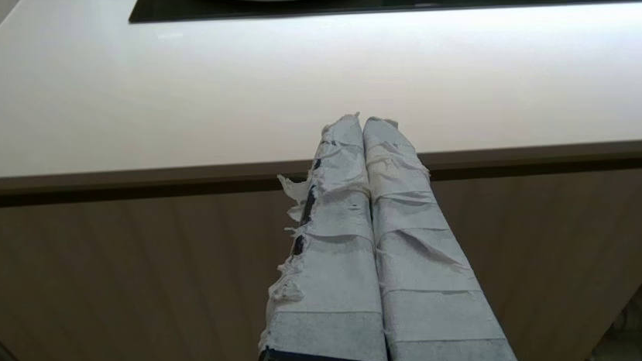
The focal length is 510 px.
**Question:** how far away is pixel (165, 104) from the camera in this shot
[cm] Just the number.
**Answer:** 53.4

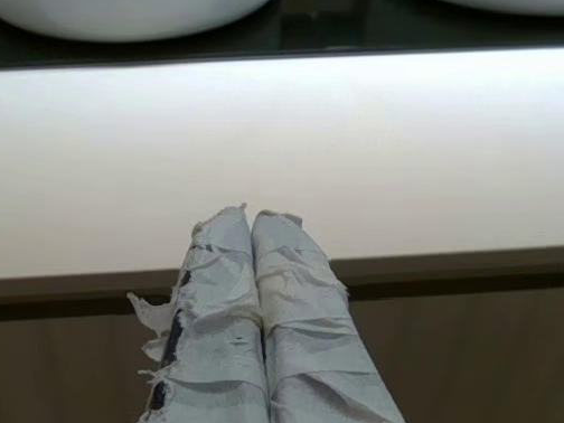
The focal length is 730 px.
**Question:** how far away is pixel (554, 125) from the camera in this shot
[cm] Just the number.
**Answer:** 63.1

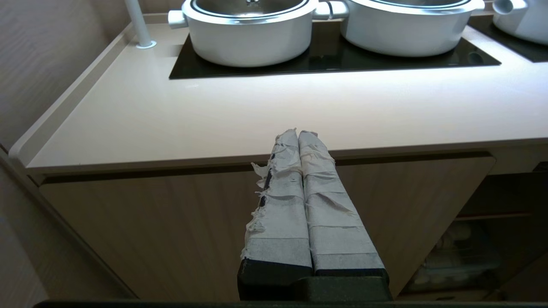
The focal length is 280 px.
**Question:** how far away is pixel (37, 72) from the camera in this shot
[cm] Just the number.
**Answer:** 57.8

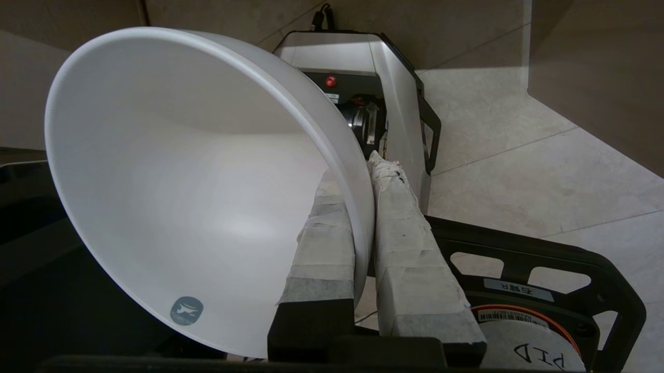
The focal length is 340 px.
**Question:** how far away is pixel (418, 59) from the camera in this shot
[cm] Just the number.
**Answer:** 105.8

